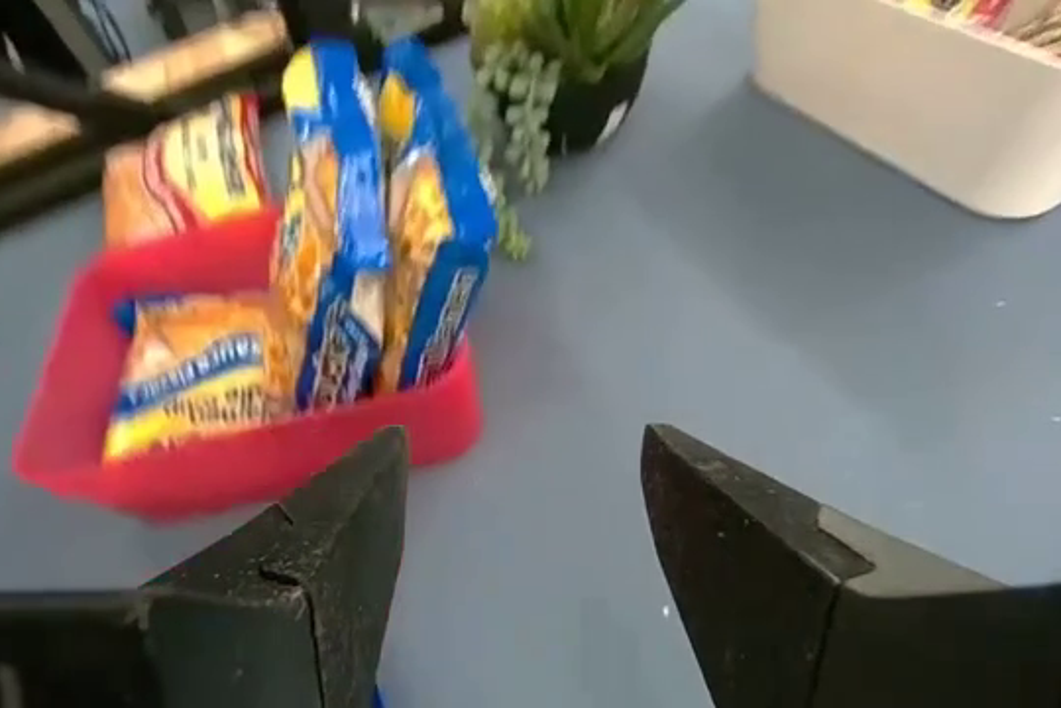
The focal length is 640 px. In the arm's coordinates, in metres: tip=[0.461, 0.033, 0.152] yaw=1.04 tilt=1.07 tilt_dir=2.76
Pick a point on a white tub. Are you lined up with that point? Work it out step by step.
White tub: at (955, 99)
Spot straight below the gripper: (619, 668)
Error right in the image ≈ 0.175 m
Error up in the image ≈ 0.201 m
Image right, in the arm's axes = (cos(yaw), sin(yaw)) = (cos(1.04), sin(1.04)) = (0.506, 0.862)
Image up, in the arm's axes = (-sin(yaw), cos(yaw)) = (-0.862, 0.506)
Move = error right × image right + error up × image up = 0.175 × (0.506, 0.862) + 0.201 × (-0.862, 0.506) = (-0.085, 0.253) m
Goal = tip + move = (0.461, 0.033) + (-0.085, 0.253) = (0.376, 0.286) m
Distance to move = √((-0.085)² + 0.253²) = 0.267 m
Lined up (within 0.02 m)? 0.267 ≥ 0.02, so no
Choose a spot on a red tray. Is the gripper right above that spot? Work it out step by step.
Red tray: at (250, 443)
Spot straight below the gripper: (619, 668)
Error right in the image ≈ -0.122 m
Error up in the image ≈ 0.069 m
Image right, in the arm's axes = (cos(yaw), sin(yaw)) = (cos(1.04), sin(1.04)) = (0.506, 0.862)
Image up, in the arm's axes = (-sin(yaw), cos(yaw)) = (-0.862, 0.506)
Move = error right × image right + error up × image up = -0.122 × (0.506, 0.862) + 0.069 × (-0.862, 0.506) = (-0.121, -0.070) m
Goal = tip + move = (0.461, 0.033) + (-0.121, -0.070) = (0.340, -0.037) m
Distance to move = √((-0.121)² + (-0.070)²) = 0.140 m
Lined up (within 0.02 m)? 0.140 ≥ 0.02, so no
